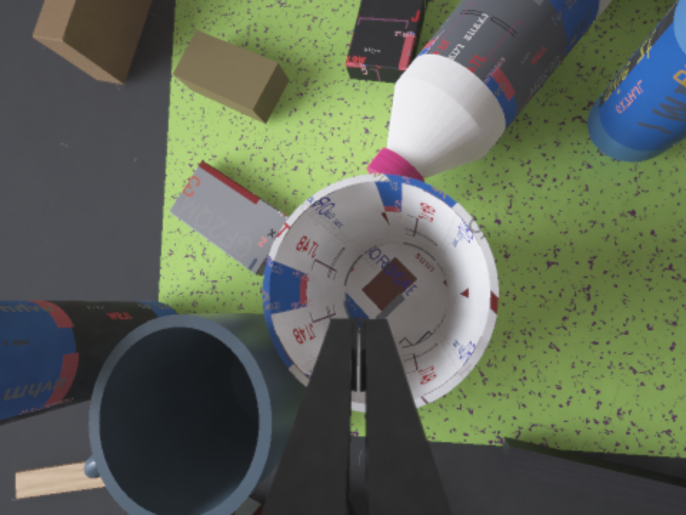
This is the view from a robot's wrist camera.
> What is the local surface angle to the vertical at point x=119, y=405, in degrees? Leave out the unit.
0
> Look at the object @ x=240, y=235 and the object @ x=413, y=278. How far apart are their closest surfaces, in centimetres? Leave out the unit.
4.3
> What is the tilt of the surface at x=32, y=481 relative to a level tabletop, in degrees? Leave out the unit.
0
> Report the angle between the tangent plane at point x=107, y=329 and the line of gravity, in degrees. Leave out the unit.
0
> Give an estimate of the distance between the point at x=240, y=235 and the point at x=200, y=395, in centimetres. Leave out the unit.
9.6
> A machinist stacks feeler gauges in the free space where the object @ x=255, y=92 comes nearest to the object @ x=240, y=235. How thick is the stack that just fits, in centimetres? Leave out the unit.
4.2
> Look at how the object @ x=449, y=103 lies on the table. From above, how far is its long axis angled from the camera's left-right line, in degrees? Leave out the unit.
50
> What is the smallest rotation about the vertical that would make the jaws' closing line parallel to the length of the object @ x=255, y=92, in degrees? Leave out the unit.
28
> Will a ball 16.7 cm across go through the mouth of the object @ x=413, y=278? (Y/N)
N
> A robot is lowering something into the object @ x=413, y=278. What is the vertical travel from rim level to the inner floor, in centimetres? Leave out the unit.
8.4
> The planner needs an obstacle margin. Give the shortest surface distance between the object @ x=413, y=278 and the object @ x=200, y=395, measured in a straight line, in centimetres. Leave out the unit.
0.4
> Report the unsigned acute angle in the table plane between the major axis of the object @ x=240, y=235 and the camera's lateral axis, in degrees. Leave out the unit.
34
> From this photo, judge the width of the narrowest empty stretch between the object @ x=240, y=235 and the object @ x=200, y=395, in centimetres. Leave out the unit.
2.7
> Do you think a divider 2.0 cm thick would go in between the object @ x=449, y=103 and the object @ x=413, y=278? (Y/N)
N
